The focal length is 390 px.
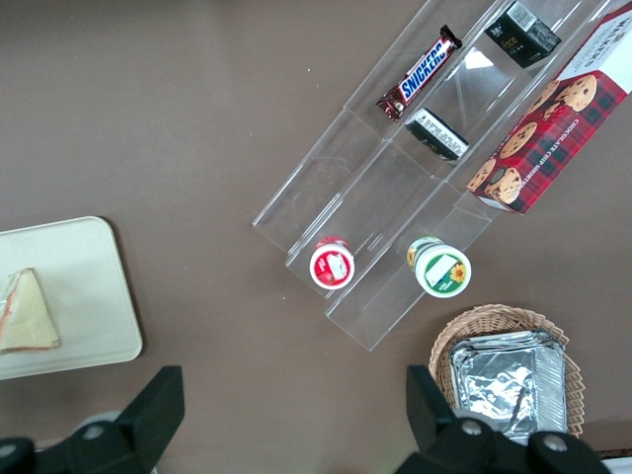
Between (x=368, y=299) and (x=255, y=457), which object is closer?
(x=368, y=299)

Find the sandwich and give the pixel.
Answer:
(25, 314)

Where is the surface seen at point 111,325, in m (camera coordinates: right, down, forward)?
(-0.362, 0.157, 0.676)

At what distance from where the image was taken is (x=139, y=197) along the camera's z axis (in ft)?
2.075

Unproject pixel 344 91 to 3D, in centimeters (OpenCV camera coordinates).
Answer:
(3.3, -21.5, 59.1)

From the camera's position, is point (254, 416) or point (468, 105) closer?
point (468, 105)

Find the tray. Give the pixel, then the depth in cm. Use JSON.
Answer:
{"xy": [79, 286], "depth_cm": 66.5}

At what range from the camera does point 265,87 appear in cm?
59.4

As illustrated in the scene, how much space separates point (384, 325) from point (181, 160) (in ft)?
1.328

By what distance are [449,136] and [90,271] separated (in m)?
0.598

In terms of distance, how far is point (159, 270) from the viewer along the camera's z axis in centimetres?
65.5

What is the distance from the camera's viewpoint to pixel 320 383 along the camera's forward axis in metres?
0.674

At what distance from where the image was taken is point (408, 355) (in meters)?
0.662

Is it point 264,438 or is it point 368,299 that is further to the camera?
point 264,438

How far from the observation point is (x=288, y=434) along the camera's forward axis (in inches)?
27.35

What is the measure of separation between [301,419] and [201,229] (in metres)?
0.372

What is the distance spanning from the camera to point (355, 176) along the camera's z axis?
0.611 metres

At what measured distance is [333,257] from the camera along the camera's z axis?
431 mm

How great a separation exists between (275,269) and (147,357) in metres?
0.281
